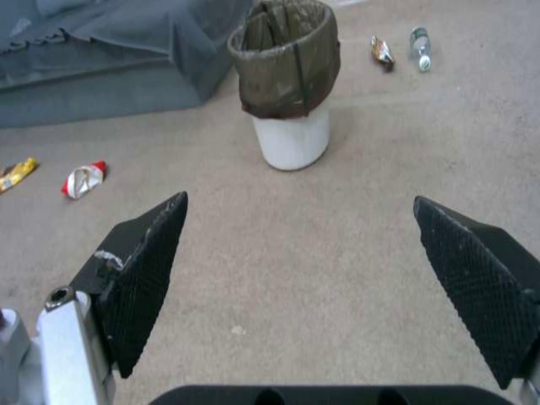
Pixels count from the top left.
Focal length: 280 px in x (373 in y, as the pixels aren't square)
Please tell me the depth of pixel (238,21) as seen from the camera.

around 1316 mm

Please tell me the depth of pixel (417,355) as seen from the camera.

around 412 mm

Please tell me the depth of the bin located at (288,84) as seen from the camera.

around 599 mm

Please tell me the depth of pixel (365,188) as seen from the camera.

around 649 mm

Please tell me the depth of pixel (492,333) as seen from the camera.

around 77 mm

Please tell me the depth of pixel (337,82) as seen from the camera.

around 987 mm

